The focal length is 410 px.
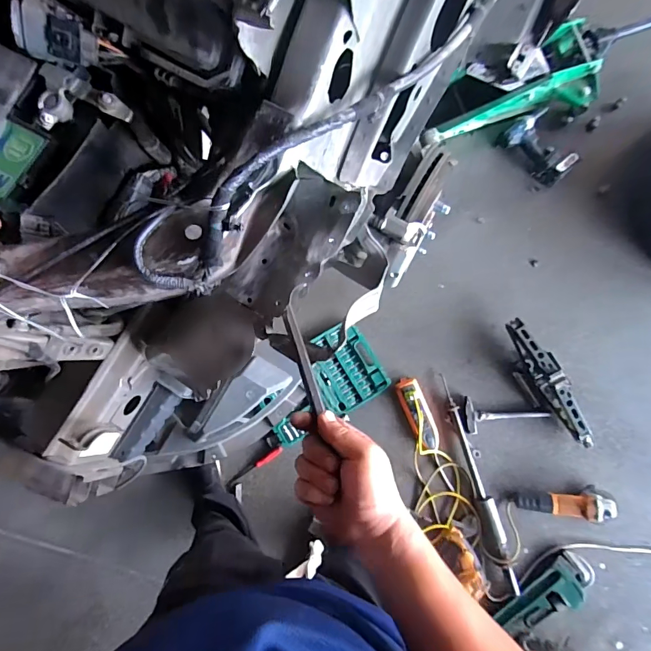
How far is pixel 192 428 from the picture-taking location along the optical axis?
0.959 m

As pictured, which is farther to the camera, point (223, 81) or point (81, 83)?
point (81, 83)

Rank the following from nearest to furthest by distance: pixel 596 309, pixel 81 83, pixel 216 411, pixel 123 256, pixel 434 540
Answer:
pixel 123 256, pixel 81 83, pixel 216 411, pixel 434 540, pixel 596 309

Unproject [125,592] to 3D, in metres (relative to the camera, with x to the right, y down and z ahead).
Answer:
(-0.633, 0.843, 1.308)

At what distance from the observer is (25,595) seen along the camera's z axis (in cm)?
129.4

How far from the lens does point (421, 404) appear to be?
4.132 ft

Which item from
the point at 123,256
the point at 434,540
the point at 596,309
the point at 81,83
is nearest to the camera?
the point at 123,256

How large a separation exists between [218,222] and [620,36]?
1755 mm

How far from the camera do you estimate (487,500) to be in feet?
4.001

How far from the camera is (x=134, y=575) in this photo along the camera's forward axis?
1313mm

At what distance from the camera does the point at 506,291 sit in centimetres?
140.0

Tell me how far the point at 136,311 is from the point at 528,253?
125.6cm

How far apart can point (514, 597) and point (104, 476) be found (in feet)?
3.803

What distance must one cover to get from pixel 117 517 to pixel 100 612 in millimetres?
305

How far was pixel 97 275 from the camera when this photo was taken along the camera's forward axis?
1.061 ft

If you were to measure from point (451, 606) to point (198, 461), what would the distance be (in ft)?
2.448

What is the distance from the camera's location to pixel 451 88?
1370 mm

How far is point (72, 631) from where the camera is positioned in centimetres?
129.6

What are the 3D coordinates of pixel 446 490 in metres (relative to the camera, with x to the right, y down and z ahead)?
(0.367, 0.498, 1.251)

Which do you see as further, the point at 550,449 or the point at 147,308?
the point at 550,449

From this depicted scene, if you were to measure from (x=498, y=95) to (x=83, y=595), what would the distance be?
2.110m

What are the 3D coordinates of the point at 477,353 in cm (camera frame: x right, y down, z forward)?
(48.6, 9.0, 132.5)
